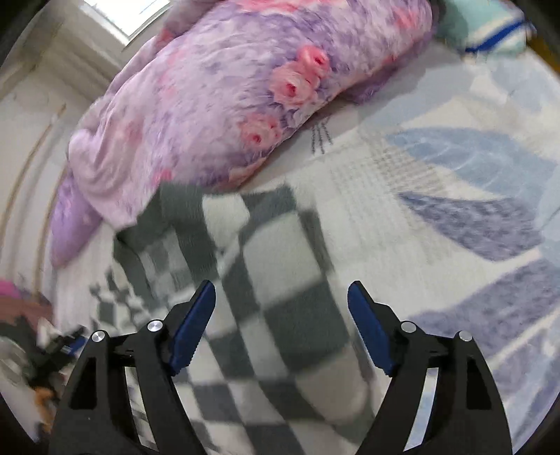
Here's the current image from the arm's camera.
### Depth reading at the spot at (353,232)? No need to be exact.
~0.20 metres

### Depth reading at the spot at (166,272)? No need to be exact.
~0.26 metres

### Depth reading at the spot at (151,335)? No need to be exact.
~0.06 metres

